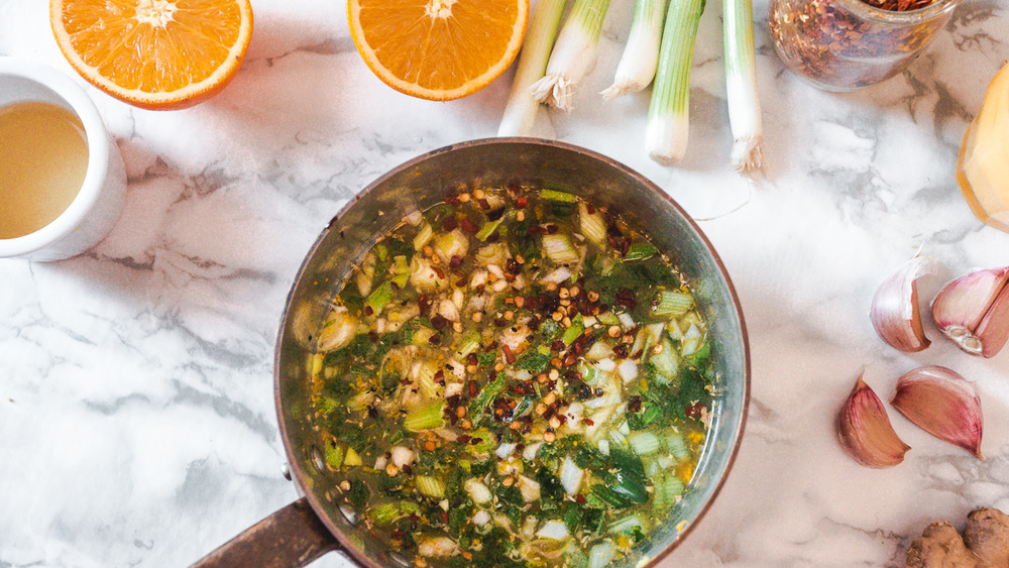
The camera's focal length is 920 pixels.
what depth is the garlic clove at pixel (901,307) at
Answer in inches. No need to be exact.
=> 13
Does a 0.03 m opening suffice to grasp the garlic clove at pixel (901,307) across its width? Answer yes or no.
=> Yes.
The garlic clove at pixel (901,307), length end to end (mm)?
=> 31
